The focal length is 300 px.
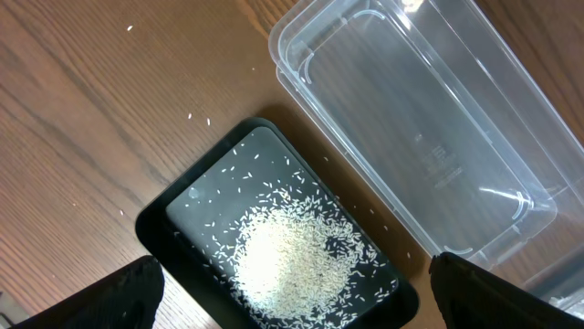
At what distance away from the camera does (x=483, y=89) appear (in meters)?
0.31

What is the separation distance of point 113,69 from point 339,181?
28.1 centimetres

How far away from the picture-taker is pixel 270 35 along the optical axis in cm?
31.5

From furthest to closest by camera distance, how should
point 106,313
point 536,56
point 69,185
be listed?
1. point 69,185
2. point 536,56
3. point 106,313

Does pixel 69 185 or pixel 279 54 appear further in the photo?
pixel 69 185

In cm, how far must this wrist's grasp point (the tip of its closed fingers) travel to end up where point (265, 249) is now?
26.0

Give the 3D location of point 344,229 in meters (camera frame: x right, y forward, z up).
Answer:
(0.058, 0.339, -0.074)

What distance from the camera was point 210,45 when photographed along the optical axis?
0.32m

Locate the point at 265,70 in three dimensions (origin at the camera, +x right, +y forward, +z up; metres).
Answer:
(-0.030, 0.320, 0.102)

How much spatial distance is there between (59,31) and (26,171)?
167mm

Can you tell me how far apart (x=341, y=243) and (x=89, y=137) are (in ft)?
1.03

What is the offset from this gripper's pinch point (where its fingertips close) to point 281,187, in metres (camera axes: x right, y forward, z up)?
(-0.013, 0.239, 0.008)

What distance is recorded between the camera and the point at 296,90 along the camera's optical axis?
32.1cm

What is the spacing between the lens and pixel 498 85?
31.2 centimetres

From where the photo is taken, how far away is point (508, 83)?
311mm

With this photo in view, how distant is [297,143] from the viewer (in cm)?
32.9

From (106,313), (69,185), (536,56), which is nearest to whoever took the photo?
(106,313)

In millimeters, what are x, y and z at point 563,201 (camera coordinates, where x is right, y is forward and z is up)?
(299, 325, -40)

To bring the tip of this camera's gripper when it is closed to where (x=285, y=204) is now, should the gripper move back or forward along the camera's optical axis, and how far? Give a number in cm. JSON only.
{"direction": "forward", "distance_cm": 24.1}

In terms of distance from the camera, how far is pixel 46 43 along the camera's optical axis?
32.5 centimetres

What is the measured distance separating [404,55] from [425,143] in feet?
0.32

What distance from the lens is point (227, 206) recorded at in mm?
340

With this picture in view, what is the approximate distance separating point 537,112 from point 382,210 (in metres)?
0.20

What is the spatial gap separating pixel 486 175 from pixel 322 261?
0.678ft

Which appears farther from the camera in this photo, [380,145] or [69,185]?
[69,185]

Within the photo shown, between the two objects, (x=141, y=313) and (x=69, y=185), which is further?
(x=69, y=185)

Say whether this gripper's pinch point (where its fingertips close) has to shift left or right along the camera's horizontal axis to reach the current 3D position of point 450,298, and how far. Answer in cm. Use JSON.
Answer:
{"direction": "right", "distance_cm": 4.7}
